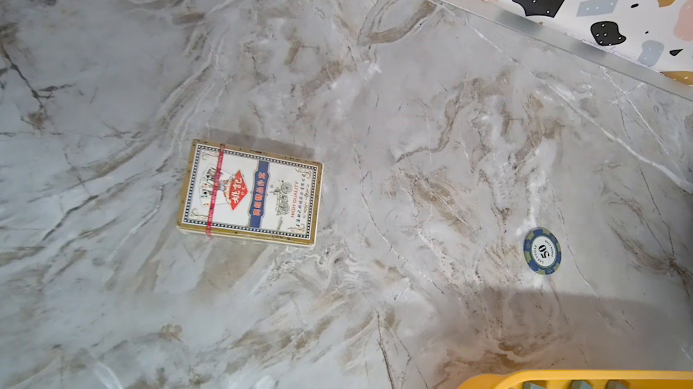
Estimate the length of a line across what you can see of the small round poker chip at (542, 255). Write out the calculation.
Real size ≈ 4.1 cm
Opposite edges: (534, 229), (549, 274)
Apparent size = √((549 - 534)² + (274 - 229)²) = 47 px
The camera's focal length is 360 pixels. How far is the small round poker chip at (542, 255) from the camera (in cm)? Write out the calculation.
Distance = focal length · real size / apparent size = 360 · 4.1 / 47 = 31.4 cm
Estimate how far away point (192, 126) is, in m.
0.262
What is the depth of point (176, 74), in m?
0.265
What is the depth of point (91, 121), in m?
0.243
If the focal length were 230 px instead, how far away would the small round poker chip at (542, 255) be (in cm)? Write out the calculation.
Distance = focal length · real size / apparent size = 230 · 4.1 / 47 = 20.1 cm
